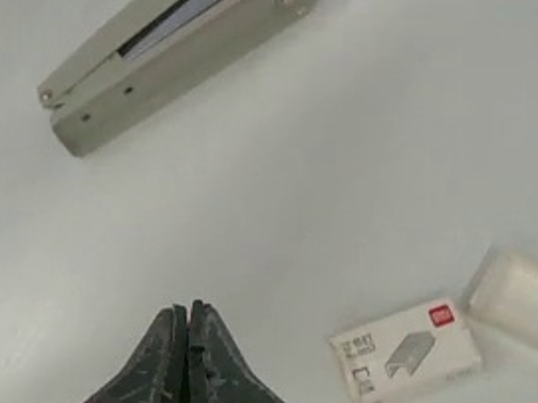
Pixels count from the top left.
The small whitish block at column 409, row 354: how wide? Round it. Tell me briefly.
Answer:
Around 3 cm, I'd say.
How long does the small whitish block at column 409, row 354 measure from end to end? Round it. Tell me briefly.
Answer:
Probably 5 cm.
